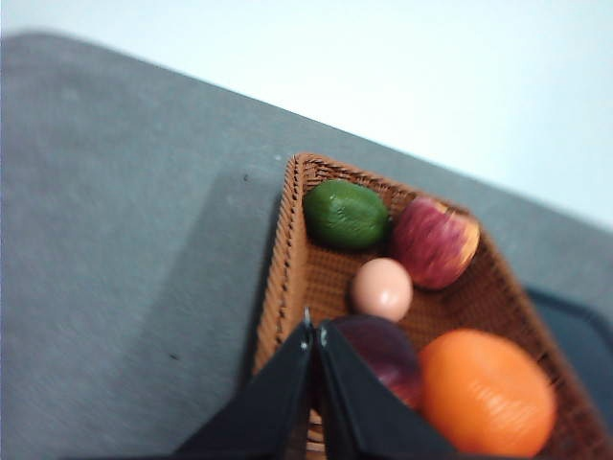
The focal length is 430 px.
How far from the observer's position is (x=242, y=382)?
0.834ft

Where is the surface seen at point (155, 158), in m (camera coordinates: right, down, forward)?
(-0.160, -0.070, 0.429)

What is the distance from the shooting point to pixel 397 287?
0.306 meters

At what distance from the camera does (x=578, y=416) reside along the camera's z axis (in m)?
0.247

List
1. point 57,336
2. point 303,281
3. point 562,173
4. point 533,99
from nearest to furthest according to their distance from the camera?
point 57,336
point 303,281
point 533,99
point 562,173

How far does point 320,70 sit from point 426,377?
56.1cm

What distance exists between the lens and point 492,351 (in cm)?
24.7

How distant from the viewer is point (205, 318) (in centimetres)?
28.4

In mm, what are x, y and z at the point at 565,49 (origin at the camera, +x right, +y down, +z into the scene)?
(382, -279, 677)

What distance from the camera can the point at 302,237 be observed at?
332 millimetres

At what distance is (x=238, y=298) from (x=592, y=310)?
1.352 feet

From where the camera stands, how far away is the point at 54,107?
17.22 inches

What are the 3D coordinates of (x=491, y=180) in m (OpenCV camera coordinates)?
(0.315, -0.089, 0.796)

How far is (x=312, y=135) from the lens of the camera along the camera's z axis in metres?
0.657

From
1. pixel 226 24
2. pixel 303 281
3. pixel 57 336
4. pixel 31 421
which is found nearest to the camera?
pixel 31 421

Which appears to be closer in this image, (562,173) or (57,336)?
(57,336)

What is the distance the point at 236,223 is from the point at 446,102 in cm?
48.4

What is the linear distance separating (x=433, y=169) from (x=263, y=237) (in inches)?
17.59

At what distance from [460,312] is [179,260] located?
229 mm

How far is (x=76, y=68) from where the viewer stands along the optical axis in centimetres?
54.2

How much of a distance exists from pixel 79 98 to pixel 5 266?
0.283 meters

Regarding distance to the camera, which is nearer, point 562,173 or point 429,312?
point 429,312
